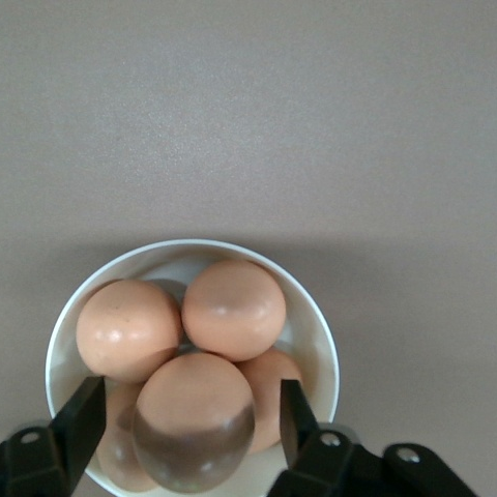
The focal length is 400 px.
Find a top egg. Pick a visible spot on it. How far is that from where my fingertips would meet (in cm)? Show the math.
Where the fingertips would meet: pixel (195, 396), depth ≈ 16.4 cm
Top egg: pixel (194, 415), depth ≈ 13.5 cm
Ahead = object depth − fingertip depth = 13.5 − 16.4 = -2.9 cm
Right of the fingertips ≈ 0.1 cm
Down from the fingertips ≈ -0.4 cm
Straight-line distance = √(ahead² + right² + down²) = √((-2.9)² + 0.1² + (-0.4)²) = 2.9 cm
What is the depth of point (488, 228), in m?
0.200
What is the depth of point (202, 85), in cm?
19.0
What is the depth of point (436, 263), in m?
0.203
